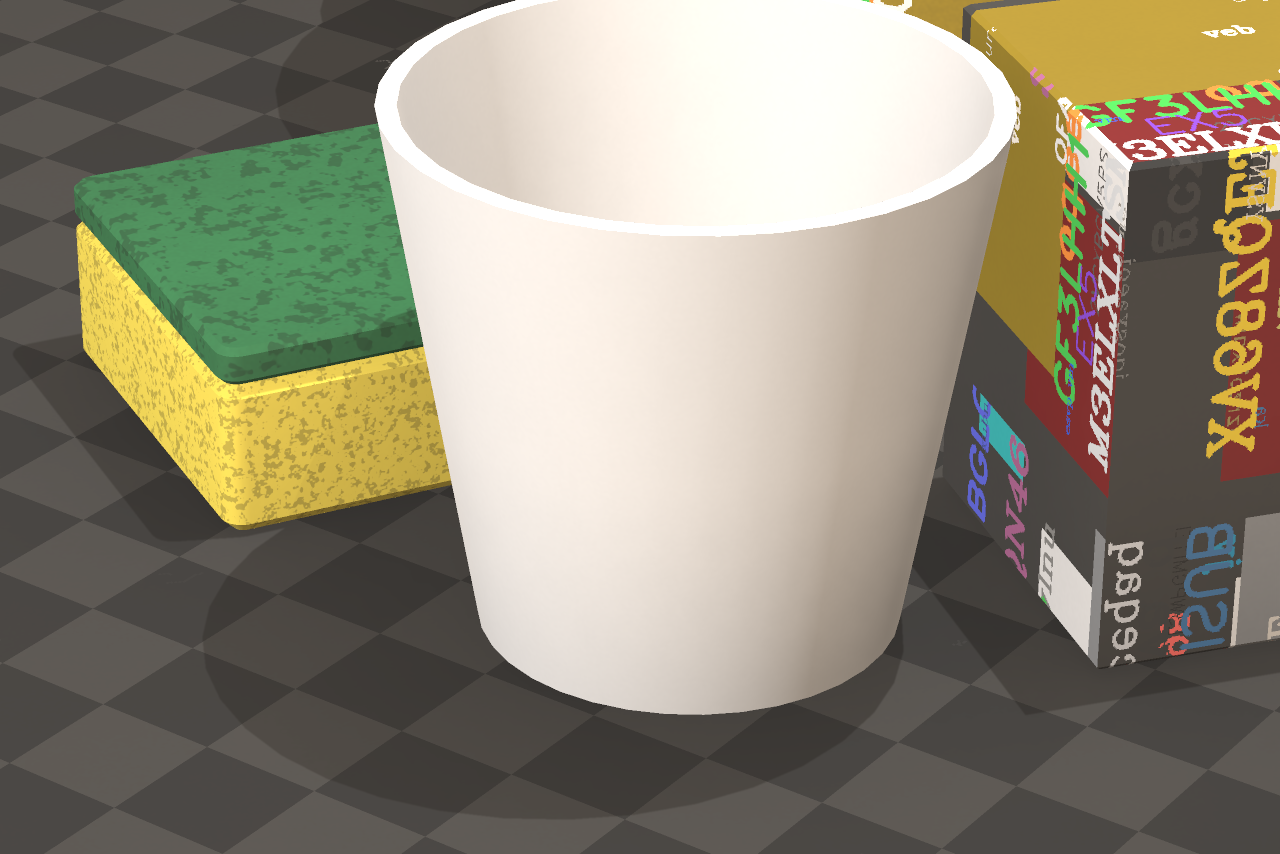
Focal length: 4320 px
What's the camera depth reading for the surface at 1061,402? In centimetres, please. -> About 60.6cm.
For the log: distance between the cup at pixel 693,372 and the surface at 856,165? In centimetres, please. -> About 7.2cm.
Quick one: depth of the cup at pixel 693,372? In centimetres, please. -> About 56.3cm.
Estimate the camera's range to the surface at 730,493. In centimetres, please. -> About 57.6cm.
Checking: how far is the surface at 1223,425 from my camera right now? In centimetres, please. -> About 59.5cm.
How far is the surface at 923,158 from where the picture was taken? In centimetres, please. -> About 61.3cm.
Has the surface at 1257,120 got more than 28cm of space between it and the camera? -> Yep.
